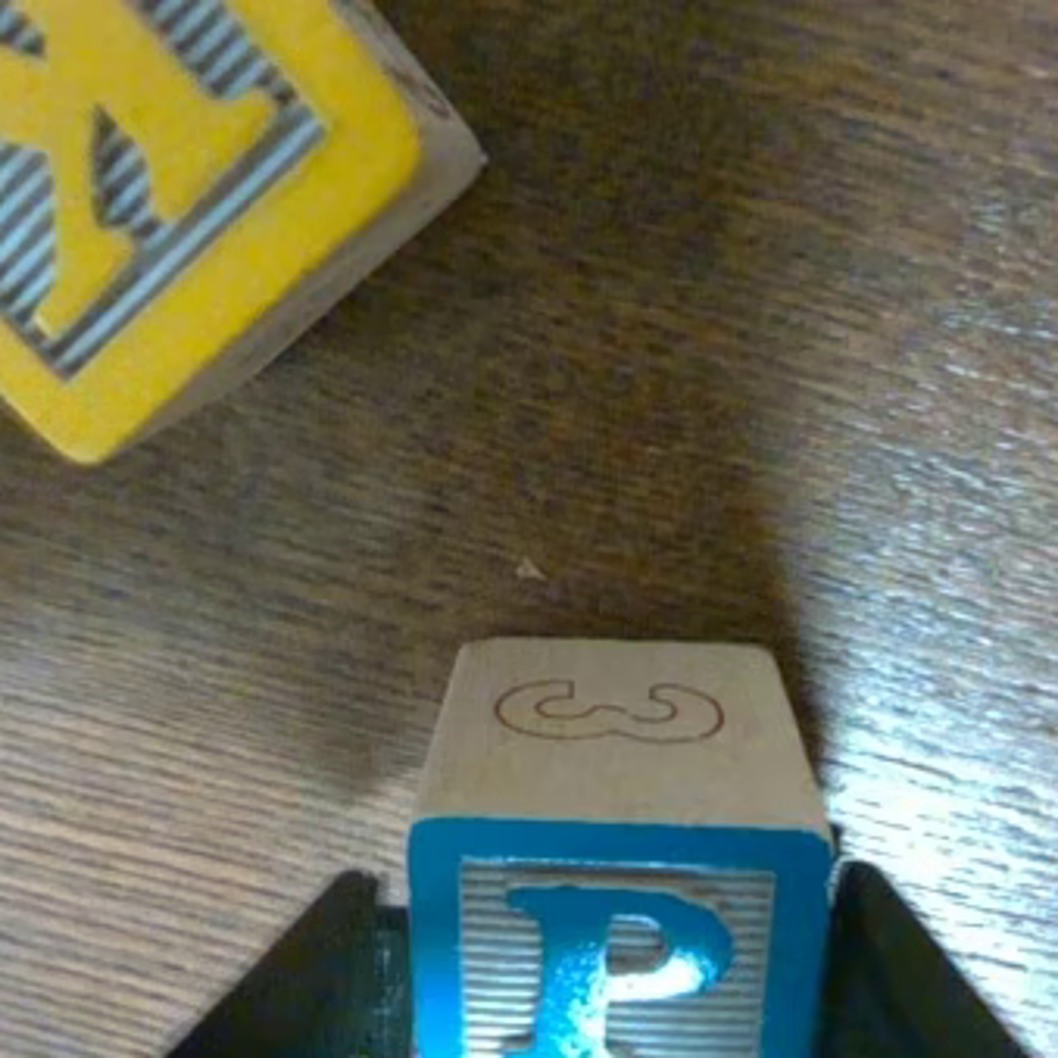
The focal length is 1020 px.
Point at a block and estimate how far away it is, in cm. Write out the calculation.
Position in the image: (622, 844)
Edges: (410, 881), (828, 881)
Span in the image = 828 - 410 = 418 px
Physical span ≈ 3.0 cm
Distance from the camera = focal length × physical span / span in the image = 1020 × 3.0 / 418 = 7.3 cm
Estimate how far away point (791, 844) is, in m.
0.07
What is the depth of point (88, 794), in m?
0.11
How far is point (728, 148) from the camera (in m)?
0.09
